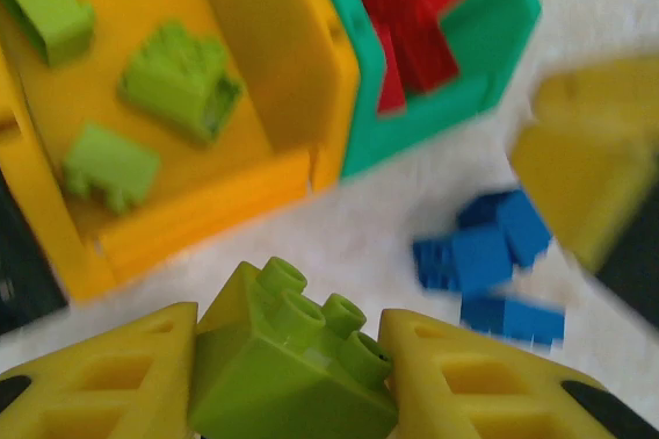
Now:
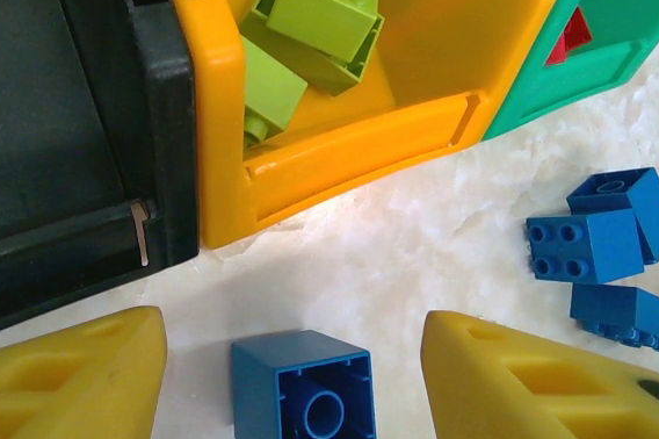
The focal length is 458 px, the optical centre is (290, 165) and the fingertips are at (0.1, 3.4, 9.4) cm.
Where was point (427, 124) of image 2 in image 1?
[276, 175]
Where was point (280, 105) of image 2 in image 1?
[137, 177]
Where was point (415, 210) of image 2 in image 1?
[298, 240]
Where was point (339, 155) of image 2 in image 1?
[190, 213]
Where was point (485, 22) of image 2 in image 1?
[312, 90]
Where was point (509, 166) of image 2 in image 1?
[394, 192]
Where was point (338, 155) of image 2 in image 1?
[188, 213]
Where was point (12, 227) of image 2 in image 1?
out of view
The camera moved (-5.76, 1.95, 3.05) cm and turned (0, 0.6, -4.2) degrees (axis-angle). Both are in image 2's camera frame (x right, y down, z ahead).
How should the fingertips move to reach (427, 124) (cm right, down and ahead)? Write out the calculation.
In image 1: (276, 175)
Lens distortion: small
With the camera's turn undone = (276, 175) rotated by (0, -0.6, 4.2) degrees = (271, 174)
Shift in x = 271 - 427 = -156 px
Pixels from centre = 271 - 290 = -19 px
Depth = (focal length × move right - pixels from centre × move ahead) / shift = (458 × (-5.76) - (-19) × 3.05) / (-156) = (-2638.08 - (-57.95)) / (-156) = -2580.13 / (-156) = 16.5 cm
Right of the camera = (x - centre x) × depth / focal length = (427 - 290) × 16.5 / 458 = 4.9 cm
Down from the camera = (y - centre y) × depth / focal length = (124 - 165) × 16.5 / 458 = -1.5 cm
From the fingertips = (right, down, depth) - fingertips = (4.9, -1.5, 16.5) - (0.1, 3.4, 9.4) = (4.8, -4.9, 7.1) cm
Between the fingers? no
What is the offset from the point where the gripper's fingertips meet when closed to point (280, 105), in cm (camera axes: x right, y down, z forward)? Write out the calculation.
In image 1: (137, 177)
Lens distortion: small
With the camera's turn undone = (137, 177) rotated by (0, -0.6, 4.2) degrees = (131, 166)
Shift in x = 131 - 280 = -149 px
Pixels from centre = 131 - 290 = -159 px
Depth = (focal length × move right - pixels from centre × move ahead) / shift = (458 × (-5.76) - (-159) × 3.05) / (-149) = (-2638.08 - (-484.95)) / (-149) = -2153.13 / (-149) = 14.5 cm
Right of the camera = (x - centre x) × depth / focal length = (280 - 290) × 14.5 / 458 = -0.3 cm
Down from the camera = (y - centre y) × depth / focal length = (105 - 165) × 14.5 / 458 = -1.9 cm
From the fingertips = (right, down, depth) - fingertips = (-0.3, -1.9, 14.5) - (0.1, 3.4, 9.4) = (-0.4, -5.3, 5.1) cm
Between the fingers? no
